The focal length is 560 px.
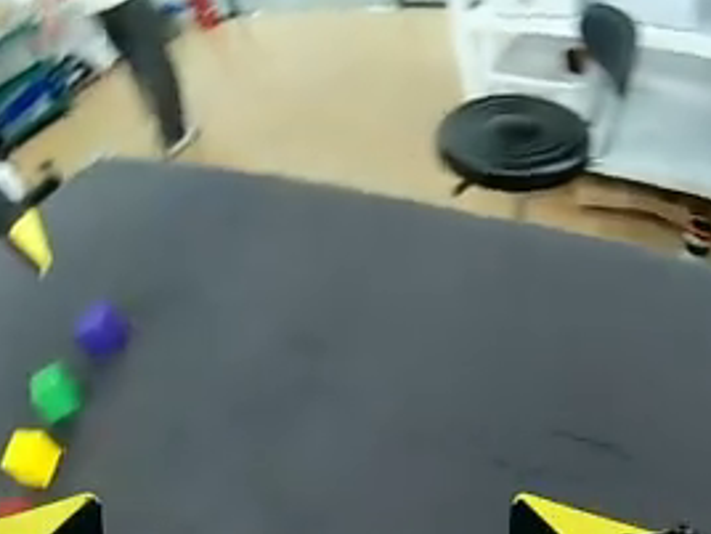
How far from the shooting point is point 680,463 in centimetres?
27.6

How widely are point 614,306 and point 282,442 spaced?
25.3 cm

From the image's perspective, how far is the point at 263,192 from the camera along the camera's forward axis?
0.592 m

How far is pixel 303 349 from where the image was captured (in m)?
0.412

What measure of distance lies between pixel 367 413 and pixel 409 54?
8.870 ft

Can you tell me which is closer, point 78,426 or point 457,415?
point 457,415

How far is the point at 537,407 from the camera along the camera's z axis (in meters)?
0.332

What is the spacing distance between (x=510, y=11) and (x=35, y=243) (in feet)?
4.518

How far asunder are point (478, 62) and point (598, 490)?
1.483 m

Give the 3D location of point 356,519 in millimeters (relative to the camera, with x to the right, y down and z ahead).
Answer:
(2, 145, 301)

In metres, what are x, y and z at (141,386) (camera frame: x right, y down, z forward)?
(-0.170, 0.094, 0.417)

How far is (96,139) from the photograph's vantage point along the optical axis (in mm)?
3031

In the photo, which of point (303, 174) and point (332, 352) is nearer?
point (332, 352)

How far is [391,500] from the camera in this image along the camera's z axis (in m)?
0.307

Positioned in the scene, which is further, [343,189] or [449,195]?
[449,195]

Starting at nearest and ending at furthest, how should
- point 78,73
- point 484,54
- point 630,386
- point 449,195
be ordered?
point 630,386, point 484,54, point 449,195, point 78,73

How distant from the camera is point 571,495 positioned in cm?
28.2

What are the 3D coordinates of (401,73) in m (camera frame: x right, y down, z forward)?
(0.229, -0.937, 2.592)

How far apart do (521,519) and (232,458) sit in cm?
29.0

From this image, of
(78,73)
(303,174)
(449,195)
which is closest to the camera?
(449,195)

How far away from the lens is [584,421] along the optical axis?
316mm

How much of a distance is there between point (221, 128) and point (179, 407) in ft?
7.745

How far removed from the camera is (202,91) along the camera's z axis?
3.059 m
